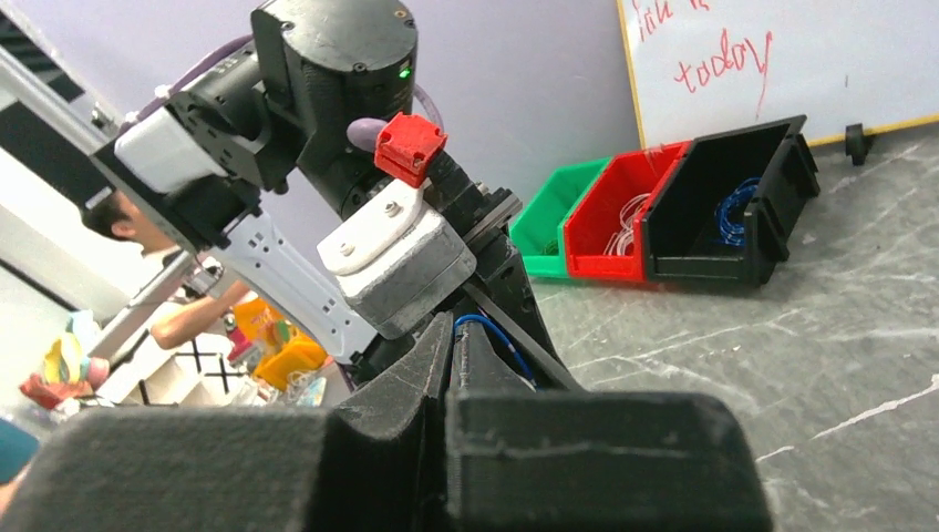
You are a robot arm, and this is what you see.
Operator: What's the actual width across the black bin, in centimeters? Say it as you would aloud.
Robot: eighteen centimetres
